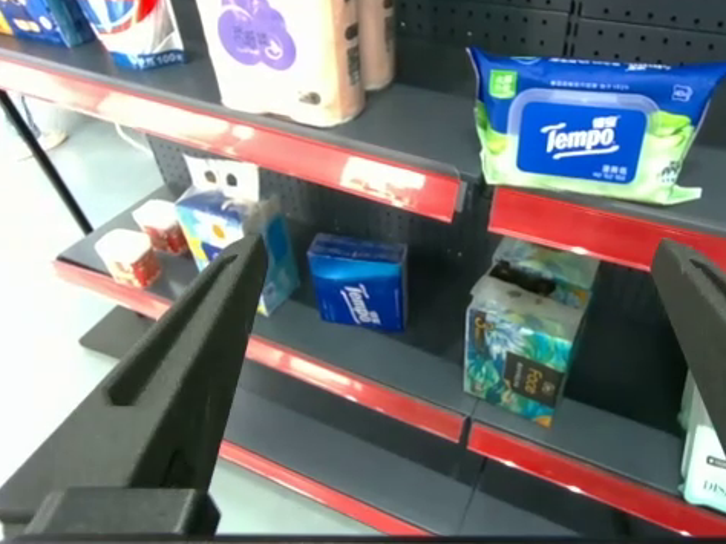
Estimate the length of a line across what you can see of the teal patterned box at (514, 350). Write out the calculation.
Real span ≈ 13.0 cm
Opposite edges: (466, 336), (569, 366)
Span in pixels = √((569 − 466)² + (366 − 336)²) = 107 px
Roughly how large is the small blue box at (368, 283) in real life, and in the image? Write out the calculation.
Real span ≈ 14.1 cm
Opposite edges: (312, 276), (405, 289)
Span in pixels = √((405 − 312)² + (289 − 276)²) = 94 px
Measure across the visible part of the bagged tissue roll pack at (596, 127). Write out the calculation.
Real span ≈ 17.0 cm
Opposite edges: (477, 120), (696, 133)
Span in pixels = √((696 − 477)² + (133 − 120)²) = 219 px
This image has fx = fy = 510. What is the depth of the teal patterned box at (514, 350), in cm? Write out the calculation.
Distance = focal length × real span / span in pixels = 510 × 13.0 / 107 = 62.0 cm
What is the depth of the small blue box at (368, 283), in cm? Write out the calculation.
Distance = focal length × real span / span in pixels = 510 × 14.1 / 94 = 76.5 cm
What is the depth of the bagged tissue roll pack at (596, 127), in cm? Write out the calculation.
Distance = focal length × real span / span in pixels = 510 × 17.0 / 219 = 39.6 cm
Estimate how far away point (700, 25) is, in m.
0.557
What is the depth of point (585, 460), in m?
0.666
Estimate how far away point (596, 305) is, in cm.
87.3
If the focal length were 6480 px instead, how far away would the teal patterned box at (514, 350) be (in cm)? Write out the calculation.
Distance = focal length × real span / span in pixels = 6480 × 13.0 / 107 = 787.3 cm
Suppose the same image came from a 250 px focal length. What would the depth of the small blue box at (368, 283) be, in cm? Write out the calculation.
Distance = focal length × real span / span in pixels = 250 × 14.1 / 94 = 37.5 cm
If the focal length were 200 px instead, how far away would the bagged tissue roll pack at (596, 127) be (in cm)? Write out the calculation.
Distance = focal length × real span / span in pixels = 200 × 17.0 / 219 = 15.5 cm
